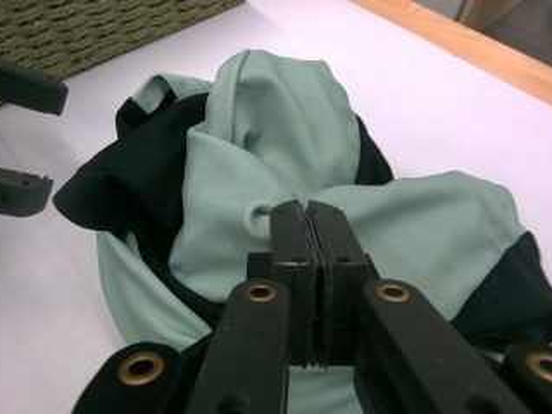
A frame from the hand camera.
- viewer distance to the crumpled garment at (285, 163): 17.8 cm
- the surface at (539, 78) camera distance: 38.1 cm
- camera range to the surface at (66, 321): 20.4 cm
- more distant of the surface at (413, 171) / the surface at (390, 88): The surface at (390, 88)
- depth of the surface at (202, 28): 37.3 cm
- the surface at (61, 166) depth: 26.6 cm
- dist the crumpled garment at (285, 163) to the surface at (66, 321): 14.9 cm
